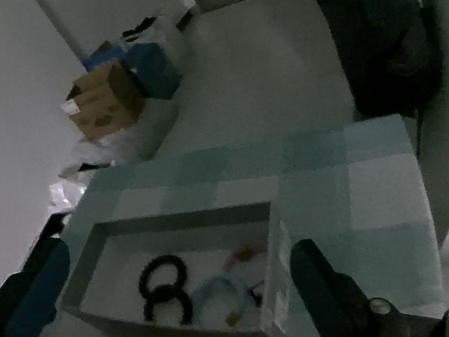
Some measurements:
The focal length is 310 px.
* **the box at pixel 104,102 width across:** 0.31 m
